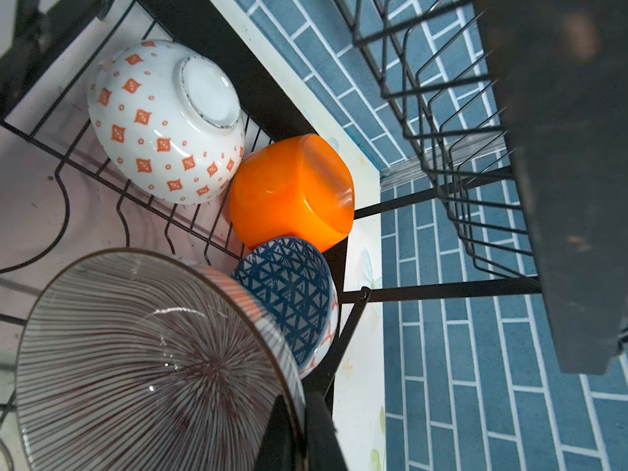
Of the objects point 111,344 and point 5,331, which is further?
point 5,331

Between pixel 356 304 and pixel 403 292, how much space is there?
46 millimetres

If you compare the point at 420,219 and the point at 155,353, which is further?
the point at 420,219

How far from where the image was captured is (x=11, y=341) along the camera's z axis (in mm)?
144

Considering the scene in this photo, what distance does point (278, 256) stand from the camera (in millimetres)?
255

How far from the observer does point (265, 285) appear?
266 millimetres

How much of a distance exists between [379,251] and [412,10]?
355 mm

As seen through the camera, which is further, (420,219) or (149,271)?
(420,219)

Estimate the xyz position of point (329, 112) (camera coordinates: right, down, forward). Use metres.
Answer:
(0.028, -0.220, 0.554)

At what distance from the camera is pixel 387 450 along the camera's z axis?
1.639 feet

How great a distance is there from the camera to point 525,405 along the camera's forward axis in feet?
1.356

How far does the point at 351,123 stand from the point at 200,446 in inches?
21.86

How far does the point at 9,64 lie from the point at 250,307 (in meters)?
0.124

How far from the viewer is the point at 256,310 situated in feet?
0.270

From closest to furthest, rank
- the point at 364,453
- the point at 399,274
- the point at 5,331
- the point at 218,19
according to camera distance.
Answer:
the point at 5,331, the point at 218,19, the point at 364,453, the point at 399,274

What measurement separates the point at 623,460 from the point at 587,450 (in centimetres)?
3.0

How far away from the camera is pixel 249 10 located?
40.7 centimetres

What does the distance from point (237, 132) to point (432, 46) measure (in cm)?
36.9

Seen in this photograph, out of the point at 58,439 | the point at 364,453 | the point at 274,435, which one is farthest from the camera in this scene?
the point at 364,453

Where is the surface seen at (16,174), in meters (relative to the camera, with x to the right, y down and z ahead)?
(-0.182, -0.035, 0.161)

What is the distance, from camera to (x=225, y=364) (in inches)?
4.98

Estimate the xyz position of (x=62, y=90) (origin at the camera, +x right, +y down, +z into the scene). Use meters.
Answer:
(-0.178, -0.096, 0.191)

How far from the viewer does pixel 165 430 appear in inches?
4.83
